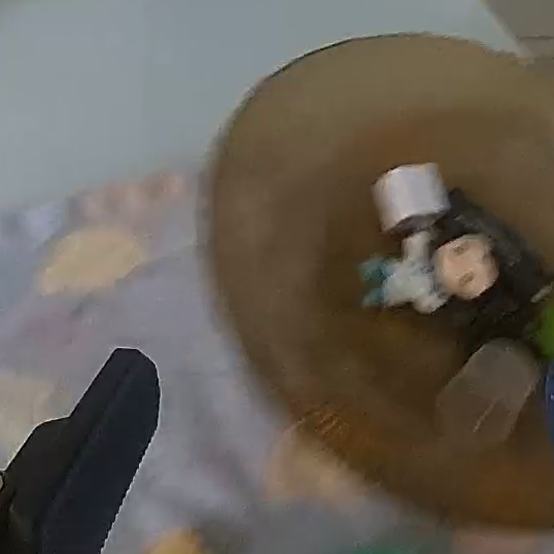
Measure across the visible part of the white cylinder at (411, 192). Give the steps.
Actual span ≈ 3.9 cm
Edges: (375, 205), (443, 182)
Span in the image = sqrt((443 - 375)^2 + (205 - 182)^2) = 72 px
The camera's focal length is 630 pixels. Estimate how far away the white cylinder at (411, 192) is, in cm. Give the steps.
Distance from the camera = focal length * actual span / span in the image = 630 * 3.9 / 72 = 34.1 cm
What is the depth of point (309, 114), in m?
0.325
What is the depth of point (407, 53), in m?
0.349
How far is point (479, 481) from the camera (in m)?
0.249
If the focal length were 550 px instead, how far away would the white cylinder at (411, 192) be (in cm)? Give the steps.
Distance from the camera = focal length * actual span / span in the image = 550 * 3.9 / 72 = 29.8 cm
